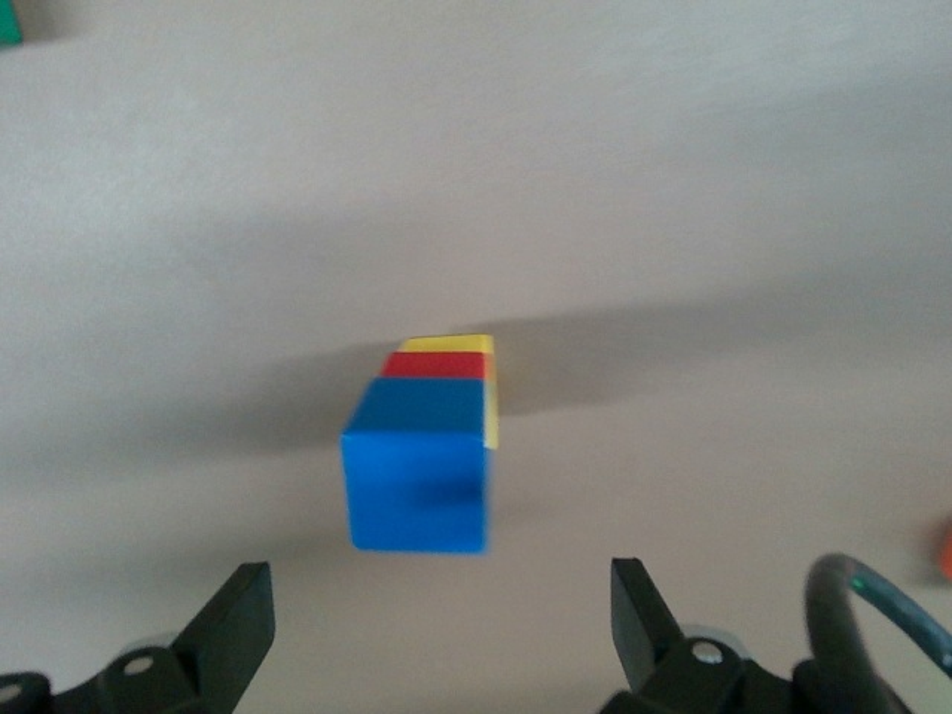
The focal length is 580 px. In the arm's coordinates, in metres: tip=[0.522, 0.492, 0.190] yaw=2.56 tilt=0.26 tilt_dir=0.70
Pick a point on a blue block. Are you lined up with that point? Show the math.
Blue block: at (414, 452)
Where the gripper would land: (454, 500)
Offset right in the picture ≈ -0.013 m
Offset up in the picture ≈ 0.016 m
Picture right, in the arm's axes = (cos(yaw), sin(yaw)) = (cos(2.56), sin(2.56)) = (-0.836, 0.549)
Picture up, in the arm's axes = (-sin(yaw), cos(yaw)) = (-0.549, -0.836)
Move = offset right * picture right + offset up * picture up = -0.013 * (-0.836, 0.549) + 0.016 * (-0.549, -0.836) = (0.002, -0.021) m
Goal = tip + move = (0.522, 0.492) + (0.002, -0.021) = (0.524, 0.471) m
Distance to move = sqrt(0.002^2 + (-0.021)^2) = 0.021 m
Lined up (within 0.02 m)? 0.021 >= 0.02, so no
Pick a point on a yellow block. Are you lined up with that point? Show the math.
Yellow block: at (448, 342)
Where the gripper would land: (454, 500)
Offset right in the picture ≈ -0.018 m
Offset up in the picture ≈ 0.007 m
Picture right, in the arm's axes = (cos(yaw), sin(yaw)) = (cos(2.56), sin(2.56)) = (-0.836, 0.549)
Picture up, in the arm's axes = (-sin(yaw), cos(yaw)) = (-0.549, -0.836)
Move = offset right * picture right + offset up * picture up = -0.018 * (-0.836, 0.549) + 0.007 * (-0.549, -0.836) = (0.011, -0.016) m
Goal = tip + move = (0.522, 0.492) + (0.011, -0.016) = (0.533, 0.476) m
Distance to move = sqrt(0.011^2 + (-0.016)^2) = 0.019 m
Lined up (within 0.02 m)? 0.019 < 0.02, so yes
